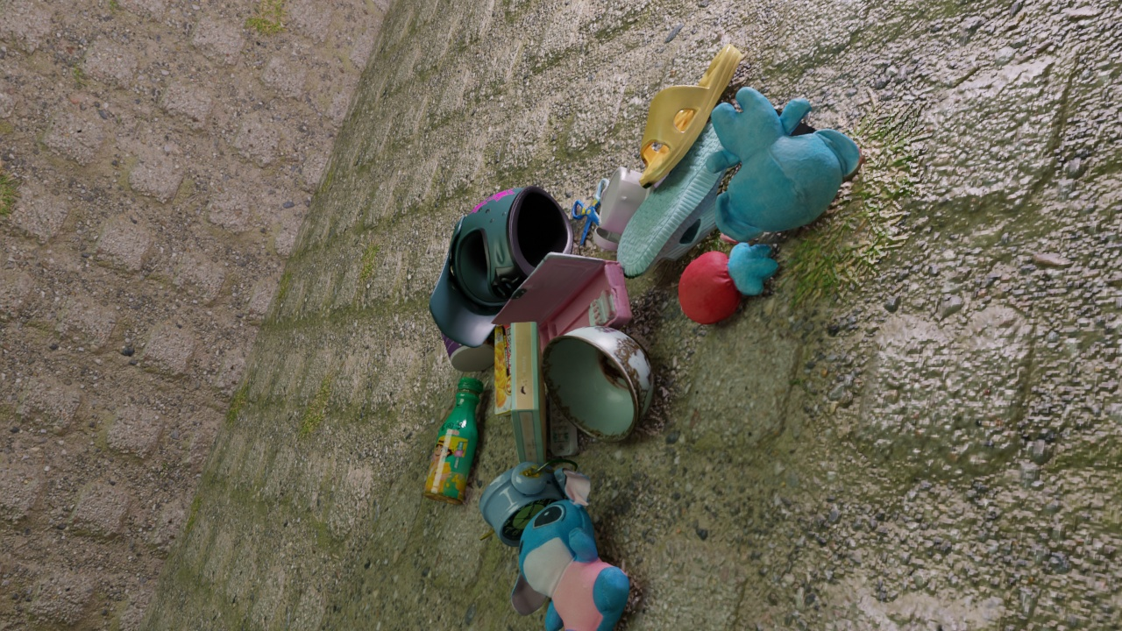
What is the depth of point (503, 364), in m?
1.308
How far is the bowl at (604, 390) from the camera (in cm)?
106.3
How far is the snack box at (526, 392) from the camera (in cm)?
114.9
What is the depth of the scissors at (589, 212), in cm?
135.7
